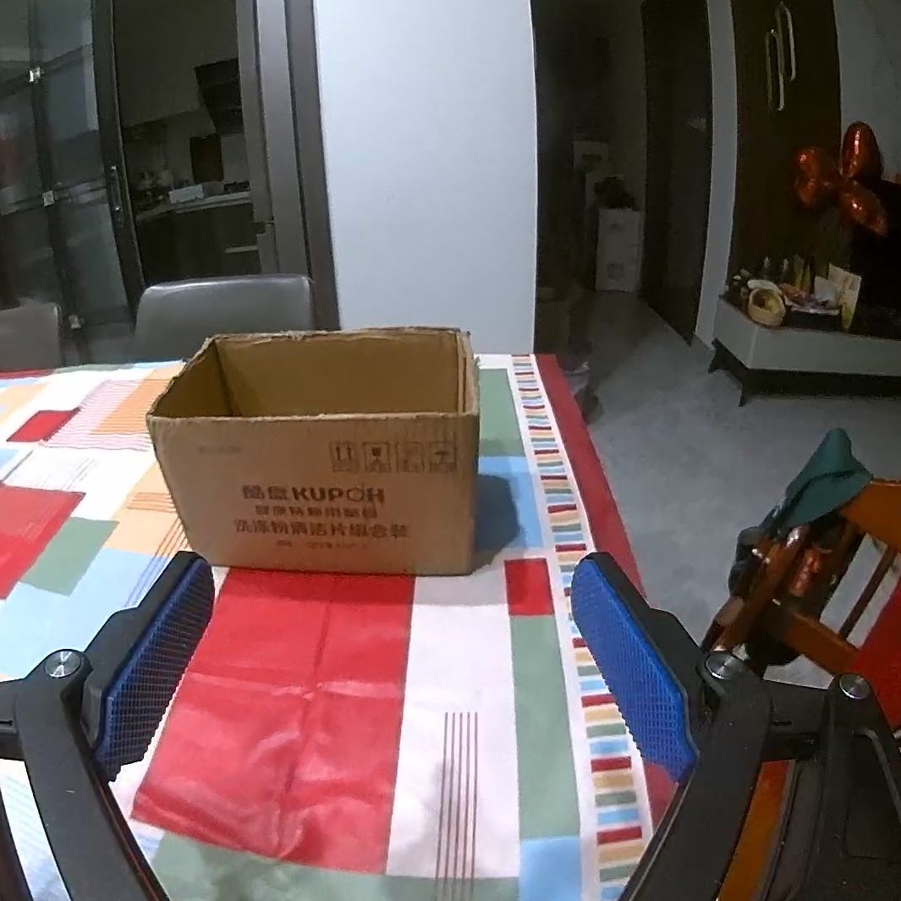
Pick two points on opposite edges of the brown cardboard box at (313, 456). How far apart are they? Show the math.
Actual size: about 20.3 cm
Edges: (313, 332), (313, 569)
Size in pixels = 569 - 332 = 237 px
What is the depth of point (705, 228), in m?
2.277
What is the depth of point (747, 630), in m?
0.364
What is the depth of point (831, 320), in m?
1.706
